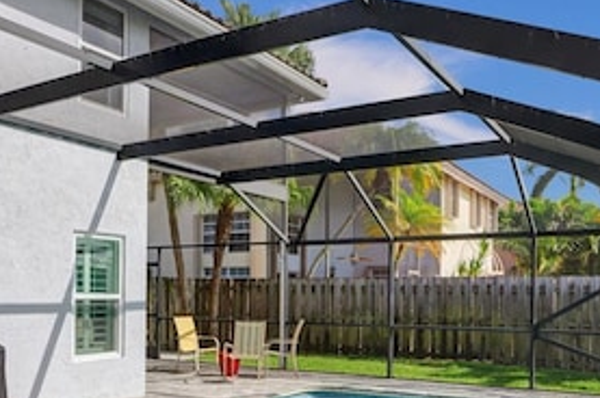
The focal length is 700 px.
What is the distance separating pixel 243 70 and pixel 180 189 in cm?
753

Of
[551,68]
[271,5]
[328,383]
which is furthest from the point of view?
[271,5]

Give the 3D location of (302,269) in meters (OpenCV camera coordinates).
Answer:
(0.01, 1.86, 18.52)

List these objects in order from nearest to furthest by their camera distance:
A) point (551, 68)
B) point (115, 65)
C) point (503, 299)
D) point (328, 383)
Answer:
point (551, 68) → point (115, 65) → point (328, 383) → point (503, 299)

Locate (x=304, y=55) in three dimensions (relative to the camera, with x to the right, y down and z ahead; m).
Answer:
(-0.02, -4.82, 25.41)

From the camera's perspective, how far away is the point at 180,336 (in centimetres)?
1378

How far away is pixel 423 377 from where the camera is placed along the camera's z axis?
13601 mm

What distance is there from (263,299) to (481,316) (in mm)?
5041

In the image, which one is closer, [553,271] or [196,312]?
[196,312]

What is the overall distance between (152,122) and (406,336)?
324 inches

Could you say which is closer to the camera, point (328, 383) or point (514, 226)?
point (328, 383)

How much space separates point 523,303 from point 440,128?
26.0 feet

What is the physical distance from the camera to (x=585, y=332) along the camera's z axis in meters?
13.8

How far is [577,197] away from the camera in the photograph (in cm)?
2687

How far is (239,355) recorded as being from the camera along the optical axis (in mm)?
13357

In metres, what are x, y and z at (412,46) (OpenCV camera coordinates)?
(0.83, -1.16, 5.96)

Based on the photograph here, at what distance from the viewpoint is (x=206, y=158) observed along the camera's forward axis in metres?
11.2

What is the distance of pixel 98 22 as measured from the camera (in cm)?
953

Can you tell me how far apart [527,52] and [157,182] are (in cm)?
1484

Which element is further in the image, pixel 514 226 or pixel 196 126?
pixel 514 226

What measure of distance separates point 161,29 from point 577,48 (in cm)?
666

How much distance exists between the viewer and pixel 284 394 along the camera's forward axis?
37.3ft

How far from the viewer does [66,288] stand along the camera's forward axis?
8.93 metres
